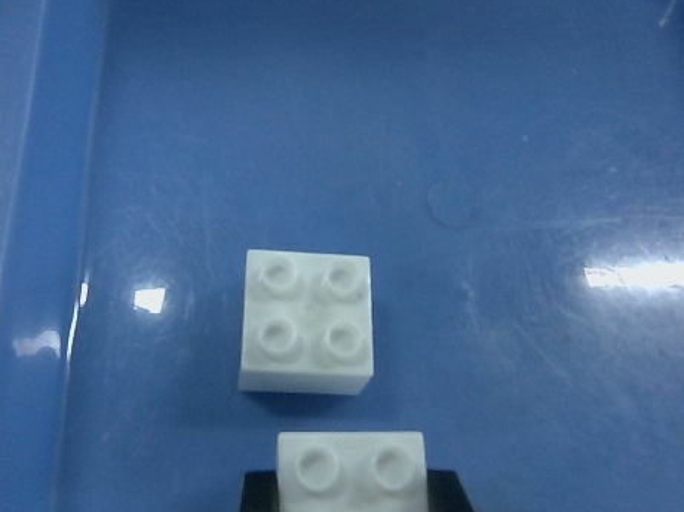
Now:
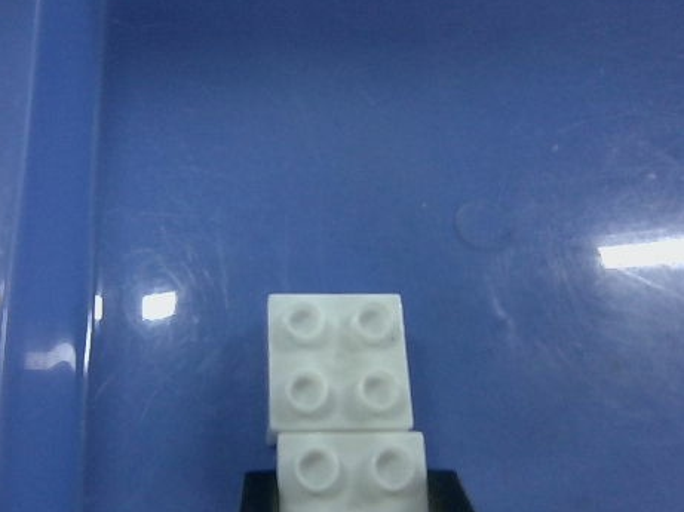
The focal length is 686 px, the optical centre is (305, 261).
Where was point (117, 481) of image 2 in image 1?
[98, 415]
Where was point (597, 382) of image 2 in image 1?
[548, 352]
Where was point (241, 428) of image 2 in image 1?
[215, 374]
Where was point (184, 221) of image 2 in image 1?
[174, 184]
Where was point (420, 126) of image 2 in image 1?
[400, 111]
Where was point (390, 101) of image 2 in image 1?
[374, 86]
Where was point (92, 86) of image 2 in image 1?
[94, 55]
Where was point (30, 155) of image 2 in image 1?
[33, 110]
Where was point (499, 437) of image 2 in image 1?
[454, 396]
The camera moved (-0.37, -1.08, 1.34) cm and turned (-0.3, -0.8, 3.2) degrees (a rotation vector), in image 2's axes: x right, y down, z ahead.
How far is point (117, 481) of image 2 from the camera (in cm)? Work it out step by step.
Same point in image 1: (98, 415)
Lens distortion: small
With the camera's turn undone = (98, 415) rotated by (0.3, 0.8, -3.2) degrees = (117, 422)
Disparity in y = 422 − 481 = -59 px
Pixels from centre = 422 − 261 = 161 px
Depth = (focal length × move down − pixels from centre × move ahead) ÷ disparity = (686 × (-1.08) − 161 × 1.34) ÷ (-59) = (-740.88 − 215.74) ÷ (-59) = -956.62 ÷ (-59) = 16.2 cm
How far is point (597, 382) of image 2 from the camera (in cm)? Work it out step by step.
Same point in image 1: (548, 352)
Lens distortion: small
With the camera's turn undone = (548, 352) rotated by (0.3, 0.8, -3.2) degrees = (563, 335)
Disparity in y = 335 − 382 = -47 px
Pixels from centre = 335 − 261 = 74 px
Depth = (focal length × move down − pixels from centre × move ahead) ÷ disparity = (686 × (-1.08) − 74 × 1.34) ÷ (-47) = (-740.88 − 99.16) ÷ (-47) = -840.04 ÷ (-47) = 17.9 cm
